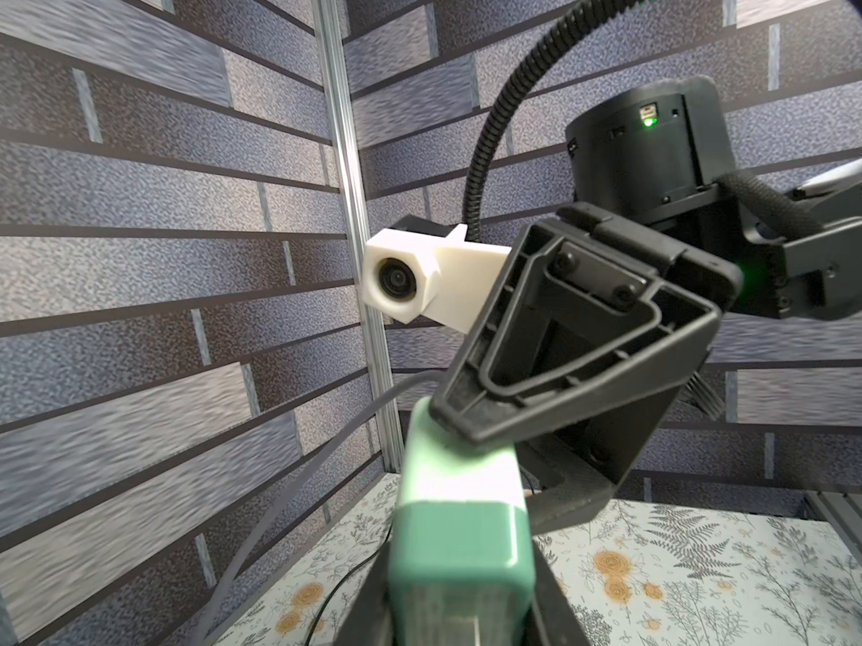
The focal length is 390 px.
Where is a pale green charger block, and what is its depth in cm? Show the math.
Pixel: (460, 543)
Edges: (393, 532), (531, 543)
Size in pixels = √((531 − 393)² + (543 − 532)²) = 138 px
True size ≈ 2.5 cm
Depth = focal length × true size ÷ size in pixels = 390 × 2.5 ÷ 138 = 7.1 cm
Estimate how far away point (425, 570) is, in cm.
6.6
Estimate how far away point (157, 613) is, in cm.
44.9
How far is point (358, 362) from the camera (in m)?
0.804
